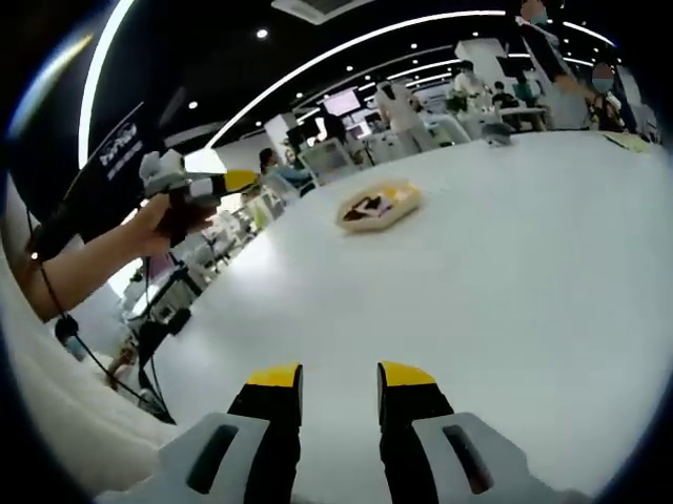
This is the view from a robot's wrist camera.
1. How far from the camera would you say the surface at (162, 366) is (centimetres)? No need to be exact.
about 35 cm
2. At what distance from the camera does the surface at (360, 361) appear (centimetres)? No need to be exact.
about 21 cm
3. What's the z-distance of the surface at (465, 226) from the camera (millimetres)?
about 310 mm
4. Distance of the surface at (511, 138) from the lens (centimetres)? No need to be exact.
about 63 cm
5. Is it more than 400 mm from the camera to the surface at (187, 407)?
no
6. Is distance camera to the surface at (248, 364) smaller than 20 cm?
no
